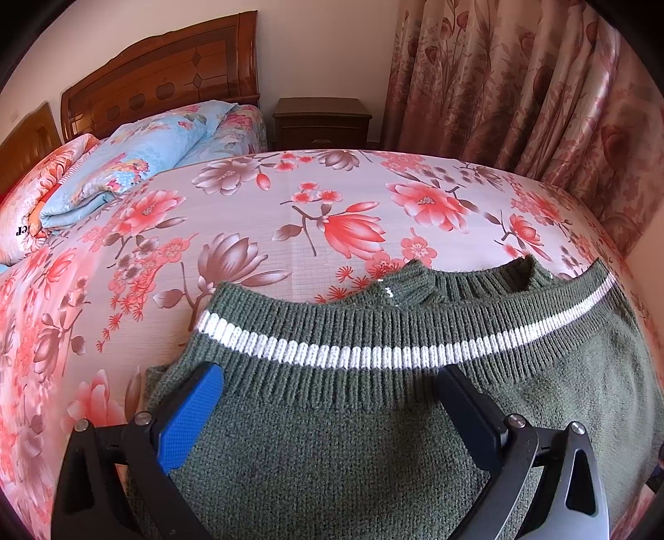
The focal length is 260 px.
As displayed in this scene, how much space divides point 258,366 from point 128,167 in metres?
0.697

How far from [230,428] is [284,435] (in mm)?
25

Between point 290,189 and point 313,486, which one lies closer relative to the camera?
point 313,486

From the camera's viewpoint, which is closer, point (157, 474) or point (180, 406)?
point (157, 474)

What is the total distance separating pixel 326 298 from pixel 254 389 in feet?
0.236

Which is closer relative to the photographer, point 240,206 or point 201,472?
point 201,472

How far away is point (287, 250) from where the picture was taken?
178 mm

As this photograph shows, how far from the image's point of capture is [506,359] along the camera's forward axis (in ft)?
0.361

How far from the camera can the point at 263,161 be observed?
10.03 inches

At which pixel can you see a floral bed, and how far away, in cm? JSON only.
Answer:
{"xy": [291, 215], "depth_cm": 20.0}

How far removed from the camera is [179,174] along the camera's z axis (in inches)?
9.65

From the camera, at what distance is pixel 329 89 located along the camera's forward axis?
1.145m

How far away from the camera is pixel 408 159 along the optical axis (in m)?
0.277

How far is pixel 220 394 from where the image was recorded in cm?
10.1

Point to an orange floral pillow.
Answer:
(37, 195)

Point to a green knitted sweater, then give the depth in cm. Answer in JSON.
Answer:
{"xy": [374, 435], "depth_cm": 10.0}

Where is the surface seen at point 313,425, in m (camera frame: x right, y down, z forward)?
(-0.007, 0.060, 0.100)

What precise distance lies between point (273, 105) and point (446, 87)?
102.0cm

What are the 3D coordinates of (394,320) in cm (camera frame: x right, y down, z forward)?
(3.1, 1.5, 12.1)

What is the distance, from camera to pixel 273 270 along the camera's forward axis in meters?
0.167
